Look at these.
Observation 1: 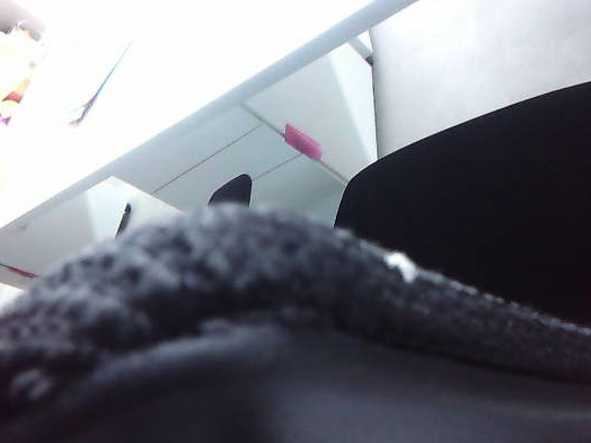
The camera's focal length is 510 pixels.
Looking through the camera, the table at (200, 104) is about 2 feet away.
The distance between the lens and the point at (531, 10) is 4 feet.
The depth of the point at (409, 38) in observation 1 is 5 feet.
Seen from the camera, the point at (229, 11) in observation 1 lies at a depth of 2 feet.
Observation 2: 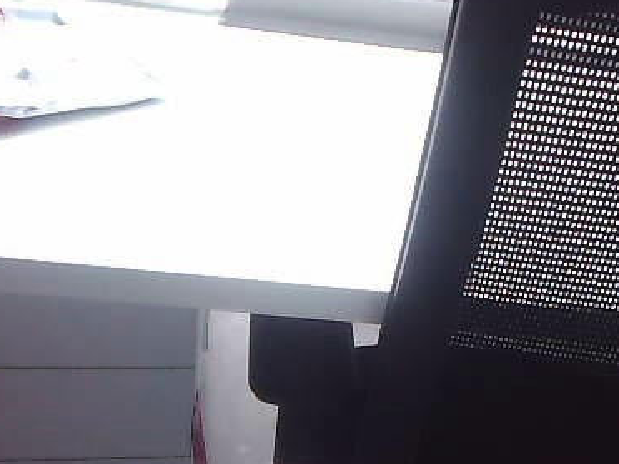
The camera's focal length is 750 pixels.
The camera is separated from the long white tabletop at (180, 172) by 2 feet.
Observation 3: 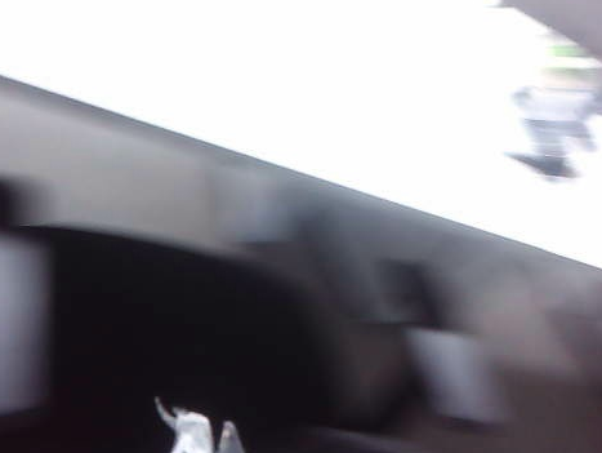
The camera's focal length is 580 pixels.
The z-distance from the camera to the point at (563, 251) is 3 feet.
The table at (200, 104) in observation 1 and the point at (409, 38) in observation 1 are 4 feet apart.
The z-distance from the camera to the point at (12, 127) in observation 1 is 5 feet.
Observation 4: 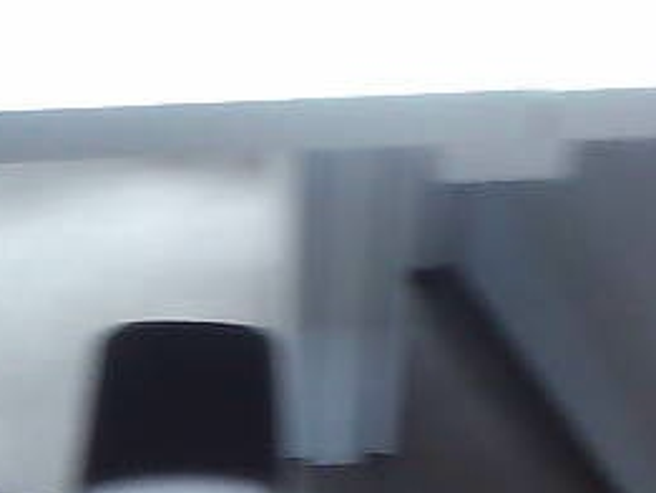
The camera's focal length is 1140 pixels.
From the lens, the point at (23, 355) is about 5 feet away.
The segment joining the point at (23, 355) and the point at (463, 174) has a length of 4 feet.
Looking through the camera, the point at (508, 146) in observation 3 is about 3 feet away.
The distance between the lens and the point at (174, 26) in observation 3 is 2 feet.
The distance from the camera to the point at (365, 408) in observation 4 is 4 feet.
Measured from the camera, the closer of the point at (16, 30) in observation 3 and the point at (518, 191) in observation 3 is the point at (16, 30) in observation 3.
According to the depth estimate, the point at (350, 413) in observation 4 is 4 feet from the camera.
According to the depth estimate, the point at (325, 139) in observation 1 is 4 feet from the camera.
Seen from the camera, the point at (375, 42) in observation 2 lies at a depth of 3 feet.
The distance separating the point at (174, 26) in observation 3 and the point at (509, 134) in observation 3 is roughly 2 feet.
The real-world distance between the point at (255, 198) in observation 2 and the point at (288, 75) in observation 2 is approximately 1 foot.
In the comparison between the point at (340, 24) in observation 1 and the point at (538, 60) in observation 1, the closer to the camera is the point at (340, 24) in observation 1.
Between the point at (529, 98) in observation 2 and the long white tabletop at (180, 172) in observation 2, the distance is 1 foot.
